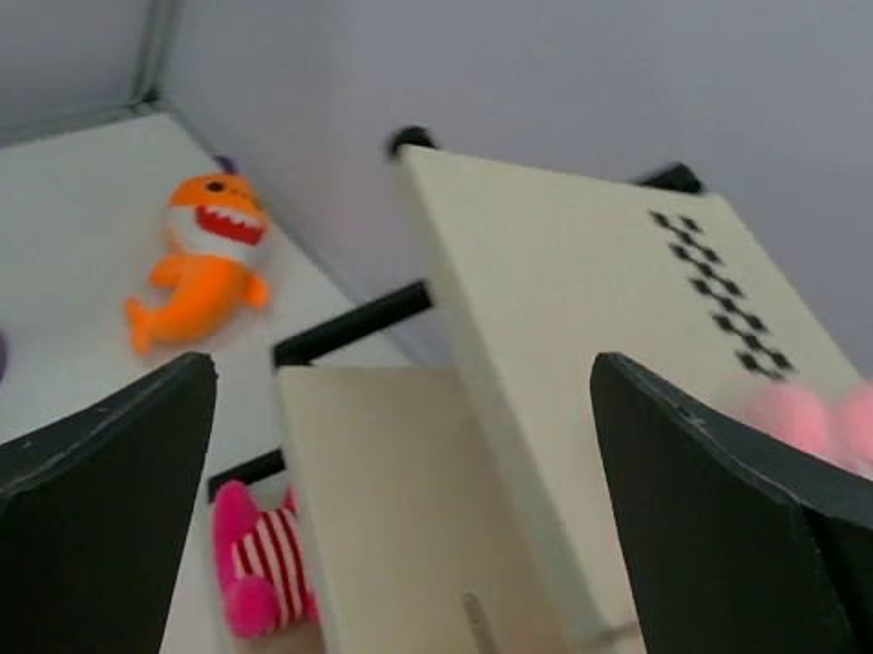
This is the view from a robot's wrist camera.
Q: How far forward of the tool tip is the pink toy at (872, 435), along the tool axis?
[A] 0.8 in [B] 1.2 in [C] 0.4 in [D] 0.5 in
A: B
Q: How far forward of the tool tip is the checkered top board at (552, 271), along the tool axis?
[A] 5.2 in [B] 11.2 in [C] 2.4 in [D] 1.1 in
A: A
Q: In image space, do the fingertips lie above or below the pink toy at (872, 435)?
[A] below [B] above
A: B
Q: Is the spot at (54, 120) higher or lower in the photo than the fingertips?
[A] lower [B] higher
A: B
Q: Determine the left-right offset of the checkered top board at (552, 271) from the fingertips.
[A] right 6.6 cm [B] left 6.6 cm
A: A
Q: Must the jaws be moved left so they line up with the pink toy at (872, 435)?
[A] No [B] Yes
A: A
